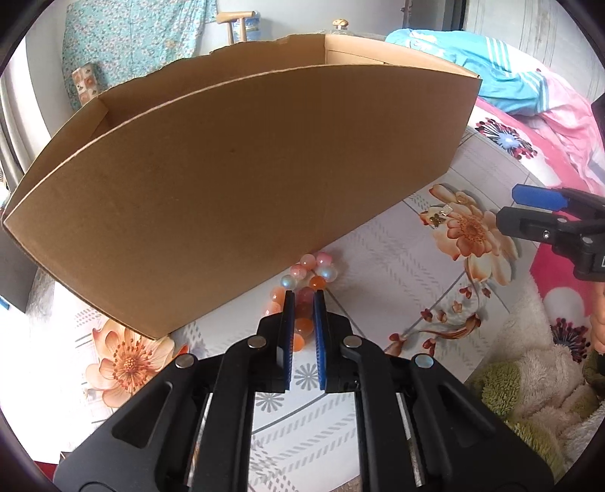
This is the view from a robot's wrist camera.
Depth comparison between the point at (x=229, y=344) and the point at (x=332, y=131): which is farther?
Answer:
The point at (x=229, y=344).
Depth comparison between the point at (x=140, y=308) and the point at (x=404, y=267): which is farther?
Answer:
The point at (x=404, y=267).
Depth comparison between the point at (x=307, y=256) and the point at (x=309, y=376): which is farther?
Answer:
The point at (x=307, y=256).
Could you work out the distance between the point at (x=332, y=131) and the point at (x=370, y=212) (m)?
Answer:
0.087 m.
Give an estimate of the distance between the point at (x=404, y=267) and the point at (x=229, y=344). In m, please.
Answer:
0.118 m.
